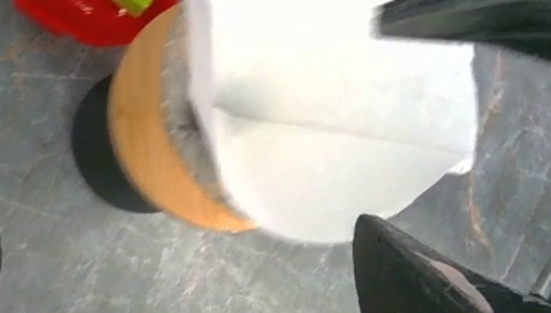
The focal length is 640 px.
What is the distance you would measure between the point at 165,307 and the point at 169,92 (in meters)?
0.224

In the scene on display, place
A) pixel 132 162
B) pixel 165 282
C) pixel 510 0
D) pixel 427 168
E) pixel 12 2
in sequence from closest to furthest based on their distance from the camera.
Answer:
pixel 510 0
pixel 427 168
pixel 132 162
pixel 12 2
pixel 165 282

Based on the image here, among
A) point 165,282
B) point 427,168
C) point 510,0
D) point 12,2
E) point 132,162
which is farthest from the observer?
point 165,282

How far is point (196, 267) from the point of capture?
1.340 ft

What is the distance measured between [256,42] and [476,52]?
0.385m

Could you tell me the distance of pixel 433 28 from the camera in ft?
0.571

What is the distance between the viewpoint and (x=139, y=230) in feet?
1.288

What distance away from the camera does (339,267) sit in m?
0.457

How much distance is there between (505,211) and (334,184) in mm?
371

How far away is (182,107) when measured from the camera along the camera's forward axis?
204 millimetres

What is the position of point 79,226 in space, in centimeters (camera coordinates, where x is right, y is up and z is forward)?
(-11.9, -4.2, 37.5)

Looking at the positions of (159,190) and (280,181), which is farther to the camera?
(159,190)

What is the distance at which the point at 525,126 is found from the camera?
54.7cm

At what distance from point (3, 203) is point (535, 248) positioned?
408 millimetres

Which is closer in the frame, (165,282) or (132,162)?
(132,162)

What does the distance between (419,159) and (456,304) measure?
117mm

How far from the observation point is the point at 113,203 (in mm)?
384

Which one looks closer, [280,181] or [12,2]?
[280,181]

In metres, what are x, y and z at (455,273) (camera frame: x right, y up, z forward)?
(0.029, -0.019, 0.112)

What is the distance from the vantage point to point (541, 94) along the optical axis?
55.7cm

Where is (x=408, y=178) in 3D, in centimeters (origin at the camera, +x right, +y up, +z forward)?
(4.0, -0.7, 21.0)

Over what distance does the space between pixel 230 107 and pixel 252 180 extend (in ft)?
0.071

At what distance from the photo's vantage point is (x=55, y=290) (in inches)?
14.41
